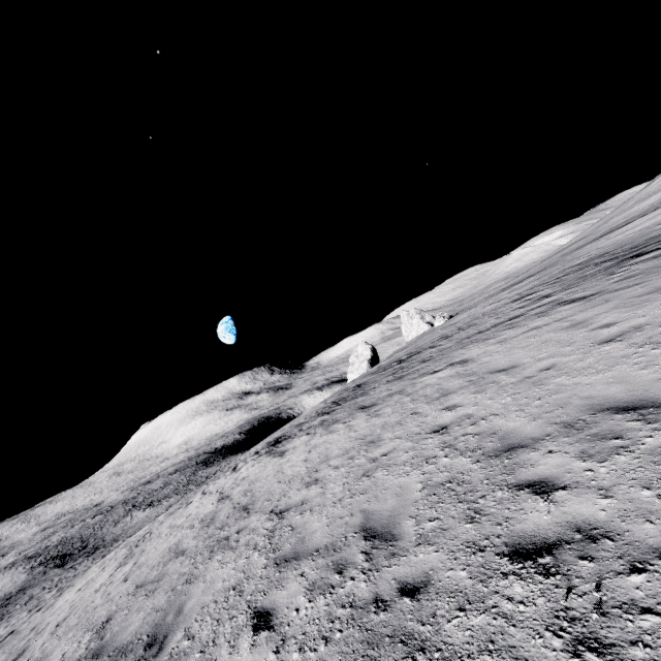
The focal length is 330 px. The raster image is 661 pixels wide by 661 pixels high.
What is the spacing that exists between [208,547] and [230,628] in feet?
13.4

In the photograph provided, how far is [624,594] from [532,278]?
29729 millimetres

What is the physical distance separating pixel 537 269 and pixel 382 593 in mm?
42332

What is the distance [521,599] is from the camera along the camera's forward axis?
9.80 ft

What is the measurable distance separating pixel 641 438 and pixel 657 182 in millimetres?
67991

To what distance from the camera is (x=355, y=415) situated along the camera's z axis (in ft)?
42.8

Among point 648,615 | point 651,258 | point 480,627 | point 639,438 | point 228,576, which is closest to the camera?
point 648,615

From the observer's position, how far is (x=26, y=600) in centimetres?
4778

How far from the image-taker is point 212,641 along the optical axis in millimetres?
4672

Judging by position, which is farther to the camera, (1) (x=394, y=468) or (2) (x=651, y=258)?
(2) (x=651, y=258)

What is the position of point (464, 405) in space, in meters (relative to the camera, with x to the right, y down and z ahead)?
(3.24, 1.81, 8.01)

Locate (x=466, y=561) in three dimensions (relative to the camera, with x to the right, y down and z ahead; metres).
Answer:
(1.52, 2.58, 3.70)

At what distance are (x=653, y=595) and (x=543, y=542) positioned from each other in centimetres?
96

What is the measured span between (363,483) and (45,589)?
226 feet

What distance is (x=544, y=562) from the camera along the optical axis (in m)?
3.20

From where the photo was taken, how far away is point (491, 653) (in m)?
2.70

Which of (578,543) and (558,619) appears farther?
(578,543)

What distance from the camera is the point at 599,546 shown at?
10.1 feet

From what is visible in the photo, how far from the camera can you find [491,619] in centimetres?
296

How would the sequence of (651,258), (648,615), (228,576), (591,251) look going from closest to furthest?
(648,615) → (228,576) → (651,258) → (591,251)

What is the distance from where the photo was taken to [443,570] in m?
3.74

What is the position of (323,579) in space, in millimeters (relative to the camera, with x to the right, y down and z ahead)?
(-95, 3535, 4684)

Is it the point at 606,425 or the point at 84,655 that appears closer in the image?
the point at 606,425
